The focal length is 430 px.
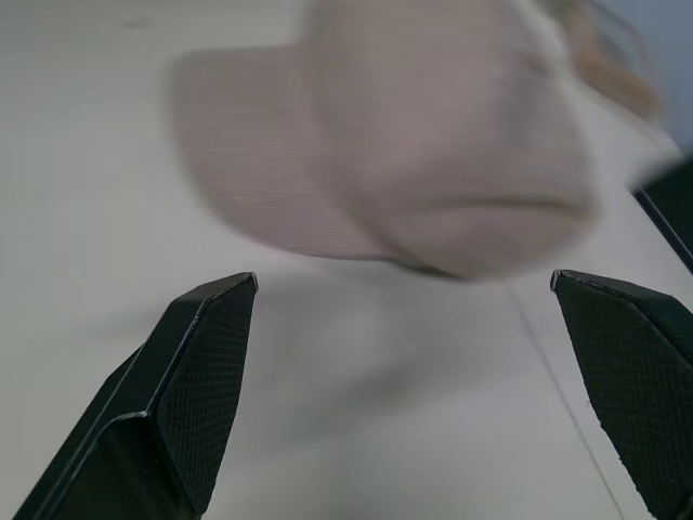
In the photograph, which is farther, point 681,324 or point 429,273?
point 429,273

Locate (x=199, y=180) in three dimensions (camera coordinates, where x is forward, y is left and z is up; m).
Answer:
(0.224, 0.075, 0.041)

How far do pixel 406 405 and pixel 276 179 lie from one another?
0.136 metres

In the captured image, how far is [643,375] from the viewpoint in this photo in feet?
0.231

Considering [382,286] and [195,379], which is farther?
[382,286]

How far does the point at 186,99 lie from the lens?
0.249 metres

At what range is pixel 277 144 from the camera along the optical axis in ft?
0.814

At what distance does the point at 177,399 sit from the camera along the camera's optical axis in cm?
6.2

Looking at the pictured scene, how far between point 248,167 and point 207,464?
0.189 meters

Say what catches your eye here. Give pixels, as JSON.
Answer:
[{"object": "cap", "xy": [433, 141]}]

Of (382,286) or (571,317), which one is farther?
(382,286)

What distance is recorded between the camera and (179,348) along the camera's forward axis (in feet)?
0.213

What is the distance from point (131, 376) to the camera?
0.061m

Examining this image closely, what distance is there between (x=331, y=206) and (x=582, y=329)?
0.161 m

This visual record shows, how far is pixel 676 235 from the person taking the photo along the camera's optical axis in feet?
1.197

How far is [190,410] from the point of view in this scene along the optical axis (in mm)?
65

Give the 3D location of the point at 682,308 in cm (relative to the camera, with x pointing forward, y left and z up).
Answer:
(7.0, -5.6, -0.8)
